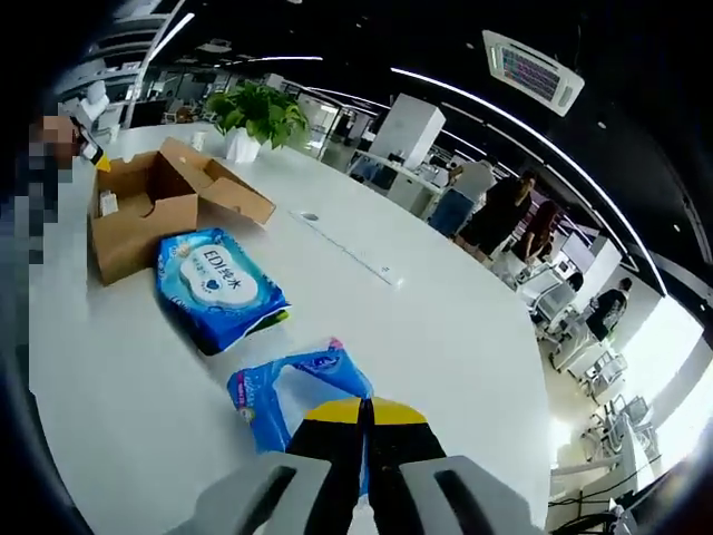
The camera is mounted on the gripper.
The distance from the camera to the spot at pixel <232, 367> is 19 cm.
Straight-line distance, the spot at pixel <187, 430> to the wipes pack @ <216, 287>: 15 cm.
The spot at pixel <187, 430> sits 12 cm from the camera.
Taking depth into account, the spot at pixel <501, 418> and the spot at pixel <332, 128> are 654 cm apart.
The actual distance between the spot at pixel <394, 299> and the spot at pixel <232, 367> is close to 29 cm.
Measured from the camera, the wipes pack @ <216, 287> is 21 cm away.
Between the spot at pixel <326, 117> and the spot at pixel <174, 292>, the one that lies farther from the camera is the spot at pixel <326, 117>.
